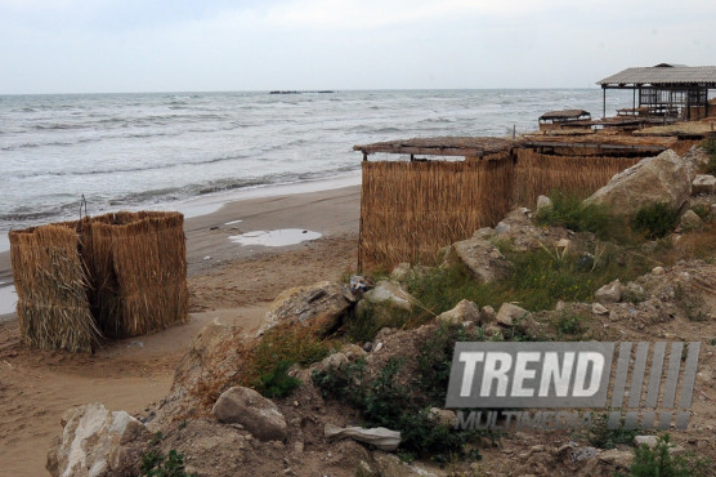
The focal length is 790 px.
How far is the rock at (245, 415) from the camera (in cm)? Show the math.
Edges: (216, 401), (287, 433)
True size ≈ 40.6 cm
Size in pixels = sqrt((287 - 216)^2 + (433 - 401)^2) = 78 px
Depth = focal length * true size / size in pixels = 790 * 40.6 / 78 = 411.2 cm
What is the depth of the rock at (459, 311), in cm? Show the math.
Edges: (437, 316), (481, 316)
True size ≈ 32.6 cm
Size in pixels = 481 - 437 = 44 px
Depth = focal length * true size / size in pixels = 790 * 32.6 / 44 = 585.3 cm
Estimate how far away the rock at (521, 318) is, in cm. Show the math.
Edges: (496, 313), (541, 330)
True size ≈ 35.9 cm
Size in pixels = sqrt((541 - 496)^2 + (330 - 313)^2) = 48 px
Depth = focal length * true size / size in pixels = 790 * 35.9 / 48 = 590.9 cm
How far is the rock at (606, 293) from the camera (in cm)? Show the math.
Edges: (594, 292), (622, 292)
True size ≈ 23.9 cm
Size in pixels = 622 - 594 = 28 px
Depth = focal length * true size / size in pixels = 790 * 23.9 / 28 = 674.3 cm
